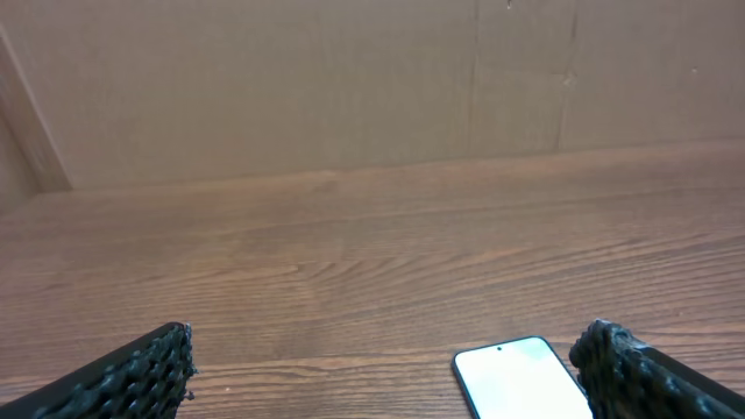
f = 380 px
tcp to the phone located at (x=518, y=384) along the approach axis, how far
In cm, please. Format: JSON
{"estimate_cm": 11.0}
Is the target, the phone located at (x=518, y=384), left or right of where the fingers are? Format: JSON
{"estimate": "right"}
